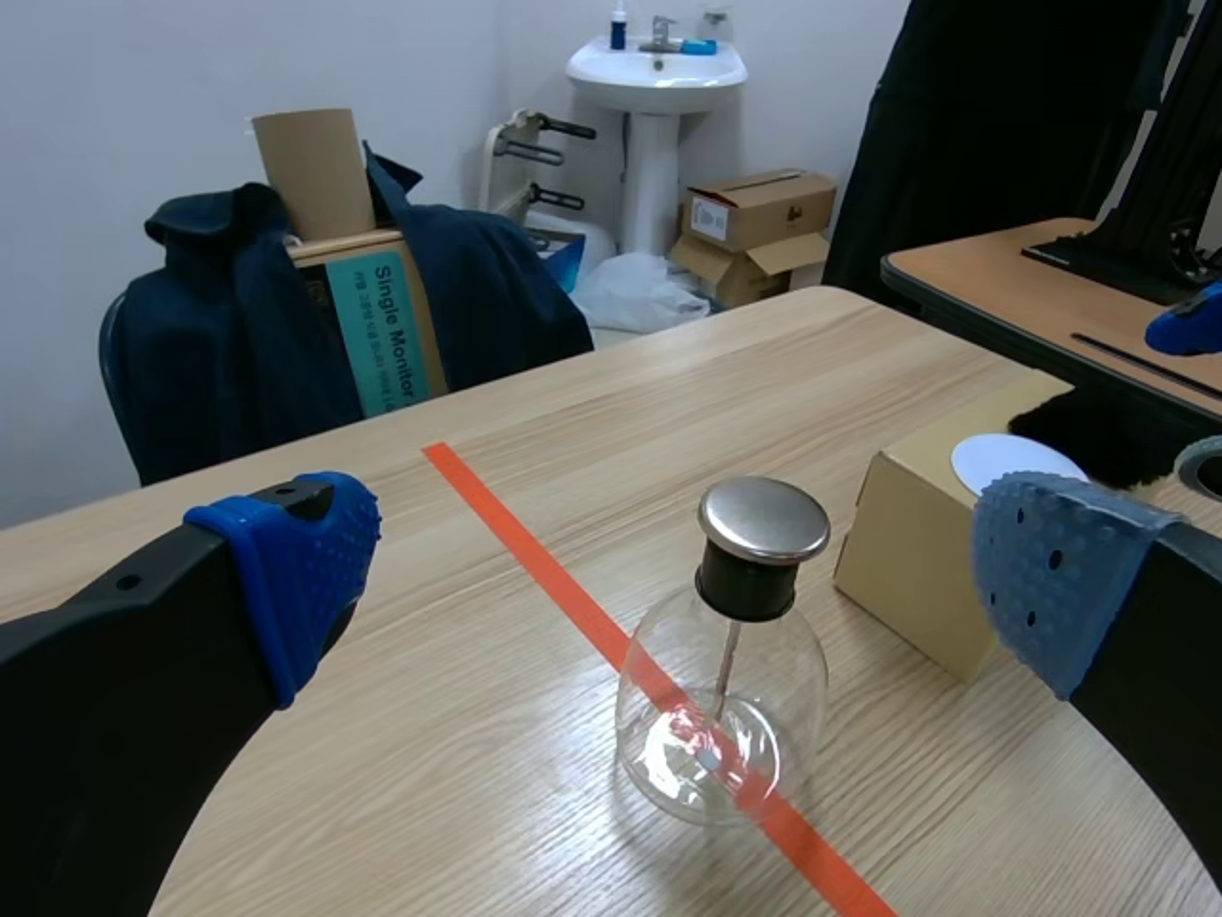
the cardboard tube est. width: 76 millimeters.
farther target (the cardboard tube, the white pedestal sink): The white pedestal sink.
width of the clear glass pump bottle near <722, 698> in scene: 83 millimeters.
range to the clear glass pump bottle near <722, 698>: 303 millimeters.
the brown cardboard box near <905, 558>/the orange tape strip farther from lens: The brown cardboard box.
